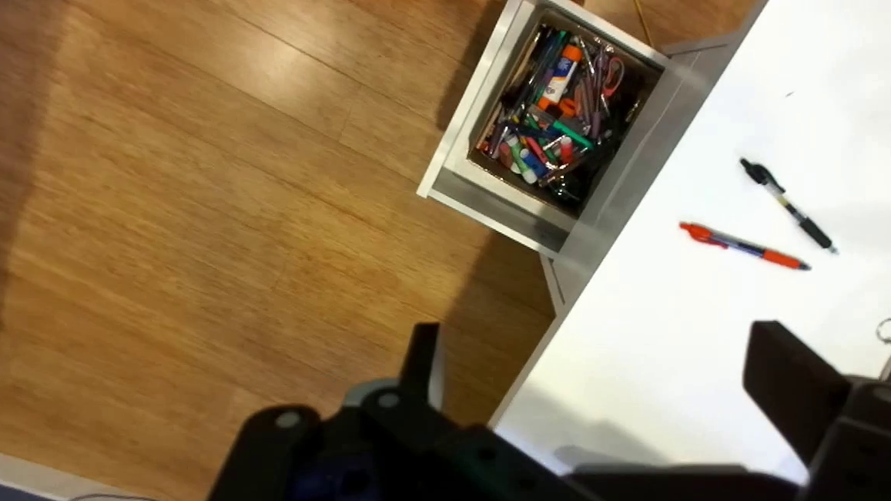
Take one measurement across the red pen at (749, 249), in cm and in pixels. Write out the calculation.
Real span ≈ 13.7 cm
Endpoints: (680, 226), (808, 269)
Apparent span = √((808 - 680)² + (269 - 226)²) = 135 px
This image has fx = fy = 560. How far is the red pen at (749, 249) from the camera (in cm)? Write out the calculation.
Distance from the camera = focal length · real span / apparent span = 560 · 13.7 / 135 = 56.8 cm
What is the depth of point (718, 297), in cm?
57.9
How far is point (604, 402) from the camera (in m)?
0.624
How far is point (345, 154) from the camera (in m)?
1.247
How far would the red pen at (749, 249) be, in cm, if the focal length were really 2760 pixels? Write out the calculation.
Distance from the camera = focal length · real span / apparent span = 2760 · 13.7 / 135 = 280.1 cm
